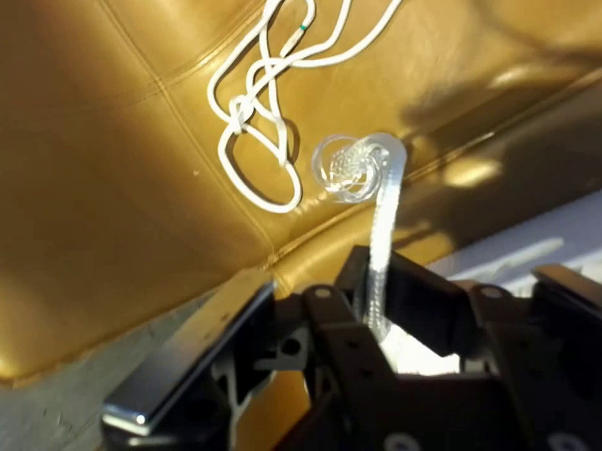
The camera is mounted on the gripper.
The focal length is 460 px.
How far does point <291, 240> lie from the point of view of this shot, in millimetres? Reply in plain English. From the viewpoint of this photo, point <291, 240> is 458 mm away.
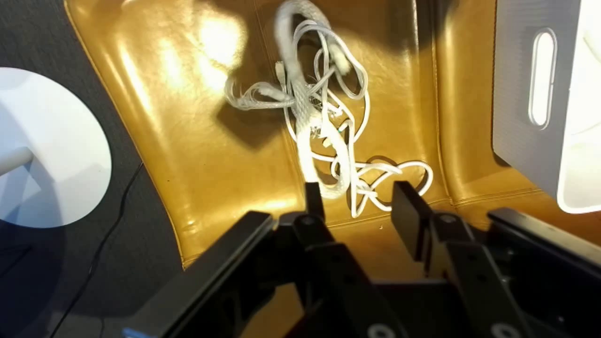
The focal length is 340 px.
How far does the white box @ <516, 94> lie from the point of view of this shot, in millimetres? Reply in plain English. From the viewpoint of this photo, the white box @ <516, 94> is 424 mm away.
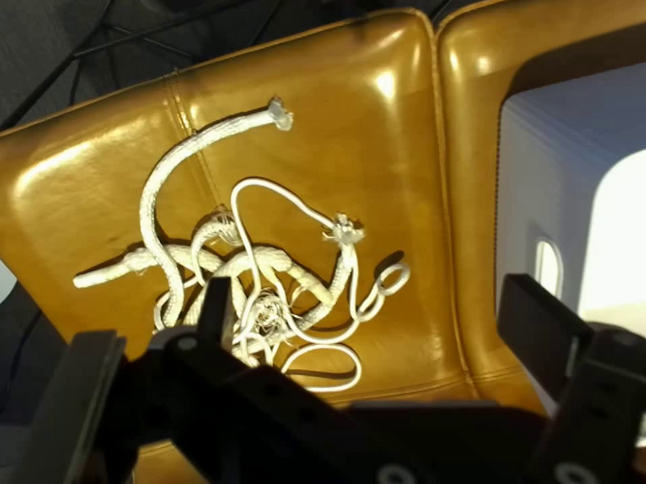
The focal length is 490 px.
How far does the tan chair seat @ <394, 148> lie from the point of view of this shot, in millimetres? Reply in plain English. From the viewpoint of this photo, the tan chair seat @ <394, 148> is 451 mm away.
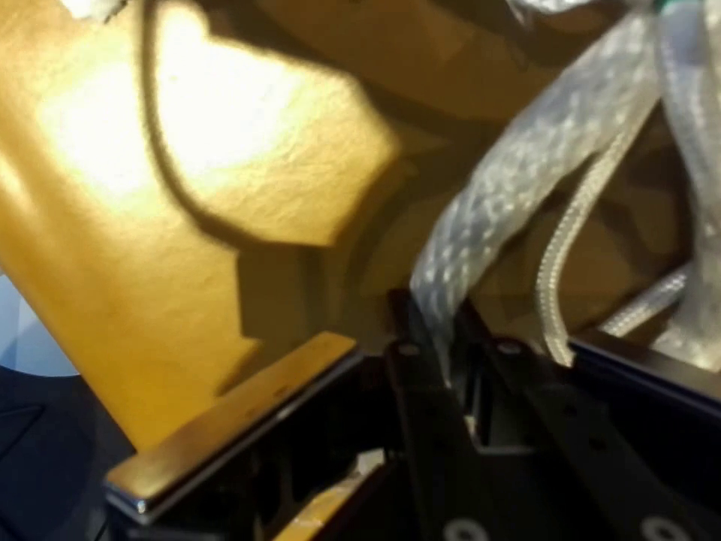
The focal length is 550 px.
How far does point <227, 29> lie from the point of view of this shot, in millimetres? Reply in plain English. From the viewpoint of this photo, point <227, 29> is 139 mm away.
